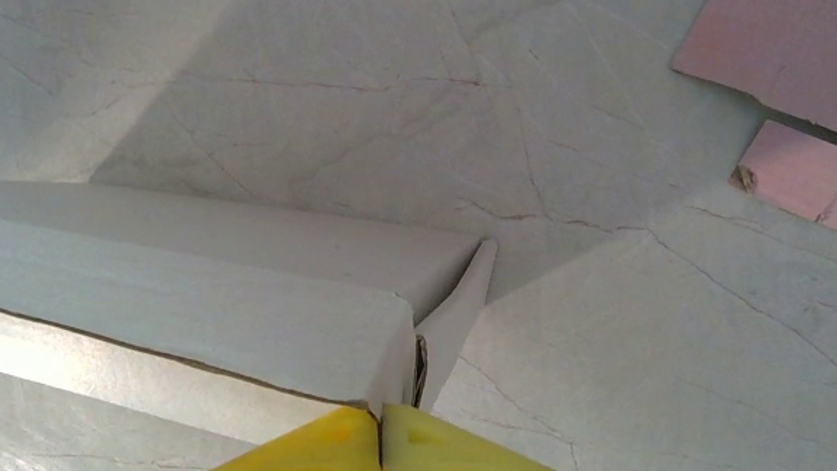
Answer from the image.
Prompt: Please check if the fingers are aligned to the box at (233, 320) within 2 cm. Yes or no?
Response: No.

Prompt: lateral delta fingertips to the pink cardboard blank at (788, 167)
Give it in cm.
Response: 14 right

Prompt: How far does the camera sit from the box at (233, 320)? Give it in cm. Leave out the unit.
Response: 12

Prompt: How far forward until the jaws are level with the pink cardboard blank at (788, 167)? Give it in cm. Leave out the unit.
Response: 11

